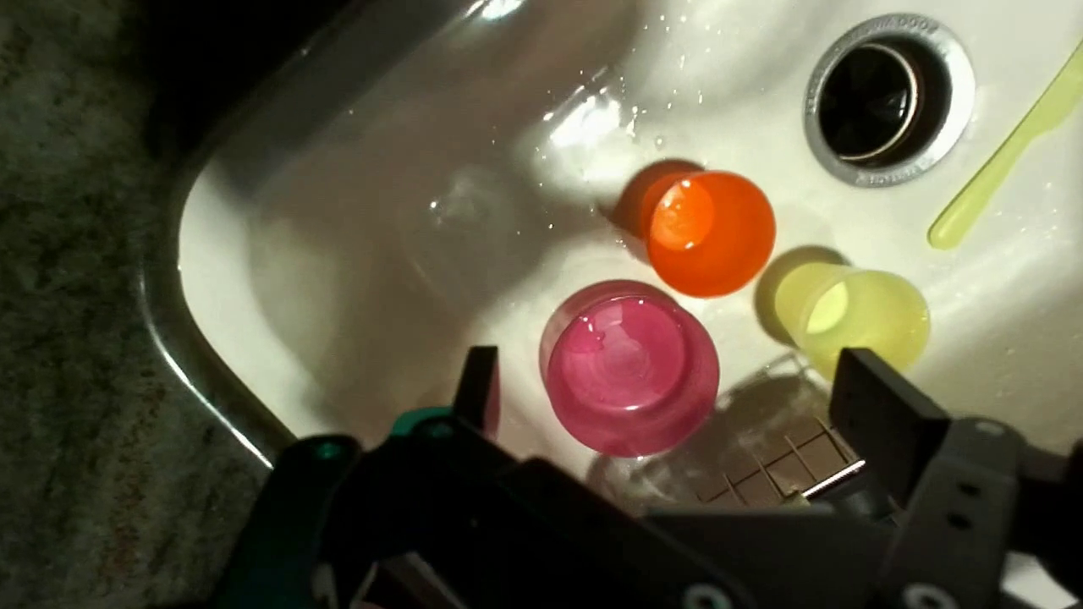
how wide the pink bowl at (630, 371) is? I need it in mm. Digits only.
130
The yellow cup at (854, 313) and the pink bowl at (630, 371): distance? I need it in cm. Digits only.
16.2
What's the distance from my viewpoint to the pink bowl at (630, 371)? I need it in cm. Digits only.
46.9
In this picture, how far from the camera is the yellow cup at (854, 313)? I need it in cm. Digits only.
43.4
